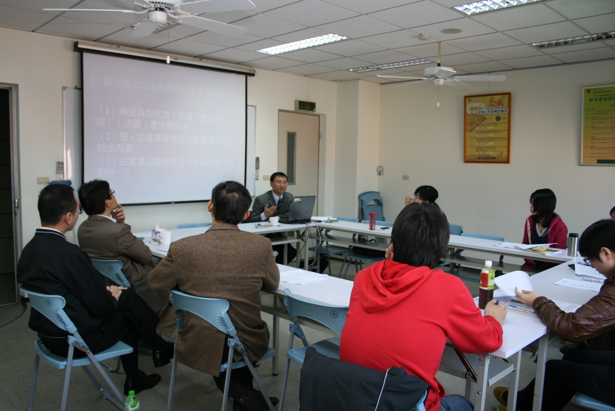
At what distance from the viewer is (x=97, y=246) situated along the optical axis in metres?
2.86

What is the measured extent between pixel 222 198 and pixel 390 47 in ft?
11.1

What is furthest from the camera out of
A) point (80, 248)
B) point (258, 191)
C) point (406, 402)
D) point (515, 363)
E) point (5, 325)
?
point (258, 191)

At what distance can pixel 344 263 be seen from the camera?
19.0 ft

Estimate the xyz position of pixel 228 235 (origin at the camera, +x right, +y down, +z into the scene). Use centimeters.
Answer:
(-38, 15, 213)

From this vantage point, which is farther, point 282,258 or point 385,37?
point 282,258

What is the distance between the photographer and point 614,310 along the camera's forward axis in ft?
5.75

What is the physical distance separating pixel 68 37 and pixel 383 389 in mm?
4843

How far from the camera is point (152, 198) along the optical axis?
17.2 feet

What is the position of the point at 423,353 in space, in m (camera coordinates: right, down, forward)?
(0.36, 0.45, 1.33)

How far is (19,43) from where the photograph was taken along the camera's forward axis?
4.27m

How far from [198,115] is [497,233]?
431 centimetres

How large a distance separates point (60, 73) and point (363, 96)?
166 inches

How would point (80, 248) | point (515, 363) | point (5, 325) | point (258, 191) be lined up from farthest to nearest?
1. point (258, 191)
2. point (5, 325)
3. point (80, 248)
4. point (515, 363)

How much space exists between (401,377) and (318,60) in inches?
193

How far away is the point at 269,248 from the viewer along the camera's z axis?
2.20 metres

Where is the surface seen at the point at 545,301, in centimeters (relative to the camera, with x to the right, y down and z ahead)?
(106, 43, 194)

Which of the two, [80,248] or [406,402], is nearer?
[406,402]

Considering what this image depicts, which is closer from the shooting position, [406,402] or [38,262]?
[406,402]

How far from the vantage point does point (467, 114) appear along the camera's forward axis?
6176 millimetres

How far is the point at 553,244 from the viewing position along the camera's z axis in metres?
3.79

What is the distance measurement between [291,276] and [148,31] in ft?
6.78

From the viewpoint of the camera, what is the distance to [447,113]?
21.0 ft
